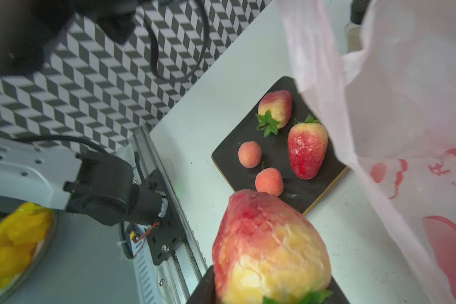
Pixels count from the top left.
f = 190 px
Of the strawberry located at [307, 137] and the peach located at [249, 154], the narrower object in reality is the peach.
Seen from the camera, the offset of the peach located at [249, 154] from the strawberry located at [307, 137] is 7.5 centimeters left, 1.8 centimeters down and 5.1 centimeters forward.
